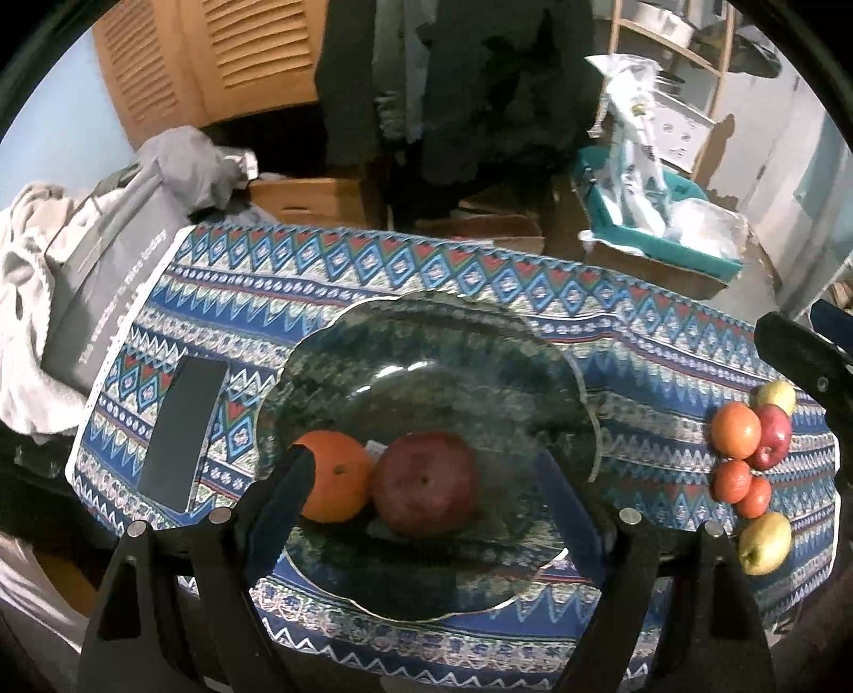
<question>How wide does the red apple at pixel (x=425, y=477) measure, in millimeters? Leave out the unit.</question>
<answer>65</answer>
<question>depth from camera for the orange fruit at pixel (x=339, y=494)
Give it in millimeters. Leave out the unit.</question>
<answer>193</answer>
